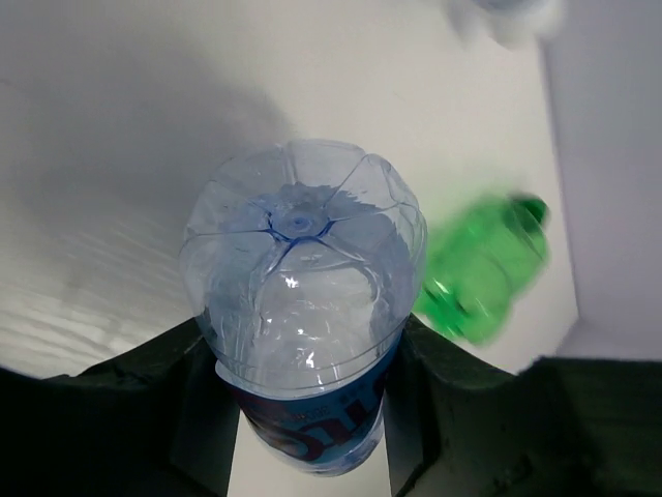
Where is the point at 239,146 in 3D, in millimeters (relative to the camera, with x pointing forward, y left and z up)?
(165, 37, 43)

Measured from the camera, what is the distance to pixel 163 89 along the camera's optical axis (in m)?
0.137

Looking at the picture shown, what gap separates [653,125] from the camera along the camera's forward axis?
0.267m

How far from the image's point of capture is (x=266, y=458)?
284 mm

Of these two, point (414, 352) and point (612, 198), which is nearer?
point (414, 352)

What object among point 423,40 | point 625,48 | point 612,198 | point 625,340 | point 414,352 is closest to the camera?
point 414,352

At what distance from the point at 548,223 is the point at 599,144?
0.471 feet

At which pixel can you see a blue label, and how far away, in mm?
(326,422), 97 mm

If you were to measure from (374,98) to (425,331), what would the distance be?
0.453 ft

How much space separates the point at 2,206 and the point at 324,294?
0.348 ft

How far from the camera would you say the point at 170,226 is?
0.160 metres

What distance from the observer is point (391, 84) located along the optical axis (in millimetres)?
203

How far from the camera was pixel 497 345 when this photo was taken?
20.86 inches

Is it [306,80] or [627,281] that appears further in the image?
[627,281]

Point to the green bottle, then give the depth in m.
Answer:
[481,269], 0.242 m

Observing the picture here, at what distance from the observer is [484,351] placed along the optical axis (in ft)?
1.664

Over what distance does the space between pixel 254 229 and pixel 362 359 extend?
0.039 m

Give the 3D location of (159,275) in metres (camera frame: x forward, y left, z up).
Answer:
(0.167, 0.071, -0.010)

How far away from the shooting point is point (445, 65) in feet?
0.731
